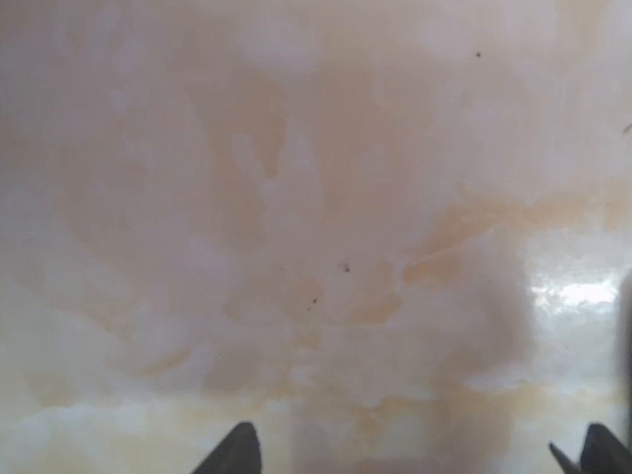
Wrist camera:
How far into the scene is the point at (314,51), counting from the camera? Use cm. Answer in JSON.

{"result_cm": 9.4}

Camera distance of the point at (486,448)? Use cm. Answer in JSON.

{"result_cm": 11.9}

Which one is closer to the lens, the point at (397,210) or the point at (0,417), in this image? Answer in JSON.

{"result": "point at (397,210)"}

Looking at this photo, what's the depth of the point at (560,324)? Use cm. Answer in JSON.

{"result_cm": 10.3}

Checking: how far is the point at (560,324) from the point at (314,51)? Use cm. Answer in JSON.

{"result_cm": 8.9}

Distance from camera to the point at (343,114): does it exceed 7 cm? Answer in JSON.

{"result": true}

